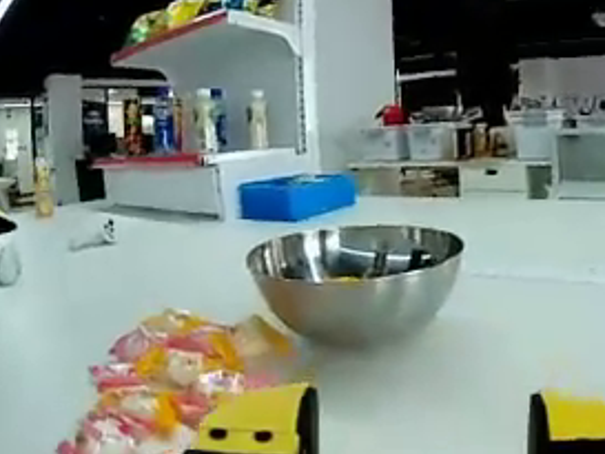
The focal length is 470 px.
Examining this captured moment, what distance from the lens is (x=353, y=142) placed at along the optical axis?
3175 mm

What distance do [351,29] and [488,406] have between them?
3.38 metres

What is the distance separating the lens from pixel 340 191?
123.1 cm

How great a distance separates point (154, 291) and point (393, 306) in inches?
16.16

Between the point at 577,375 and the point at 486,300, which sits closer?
the point at 577,375

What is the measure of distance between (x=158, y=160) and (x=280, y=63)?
468 mm

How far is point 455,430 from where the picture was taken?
27.7cm

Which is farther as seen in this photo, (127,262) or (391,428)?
(127,262)

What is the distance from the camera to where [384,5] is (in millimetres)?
3560

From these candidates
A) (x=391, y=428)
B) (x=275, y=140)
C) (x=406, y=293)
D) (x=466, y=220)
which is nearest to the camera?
(x=391, y=428)

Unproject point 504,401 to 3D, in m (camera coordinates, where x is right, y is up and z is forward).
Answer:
(0.135, -0.130, 0.295)

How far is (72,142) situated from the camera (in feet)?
22.48

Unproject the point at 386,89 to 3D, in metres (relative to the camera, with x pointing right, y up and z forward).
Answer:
(0.663, 1.113, 3.631)

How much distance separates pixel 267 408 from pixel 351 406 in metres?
0.26

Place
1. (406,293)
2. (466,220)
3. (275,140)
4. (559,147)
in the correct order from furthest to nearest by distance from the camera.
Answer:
(559,147), (275,140), (466,220), (406,293)

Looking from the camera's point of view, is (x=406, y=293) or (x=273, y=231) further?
(x=273, y=231)

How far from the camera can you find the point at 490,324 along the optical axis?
1.408 feet

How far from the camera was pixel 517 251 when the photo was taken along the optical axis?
667mm

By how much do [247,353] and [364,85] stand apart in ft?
10.77

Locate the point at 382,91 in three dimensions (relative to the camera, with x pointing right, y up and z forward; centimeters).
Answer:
(61.9, 108.1, 359.3)

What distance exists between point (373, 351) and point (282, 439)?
350 mm

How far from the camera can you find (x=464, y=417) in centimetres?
28.9

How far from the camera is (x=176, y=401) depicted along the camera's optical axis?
33.1 cm
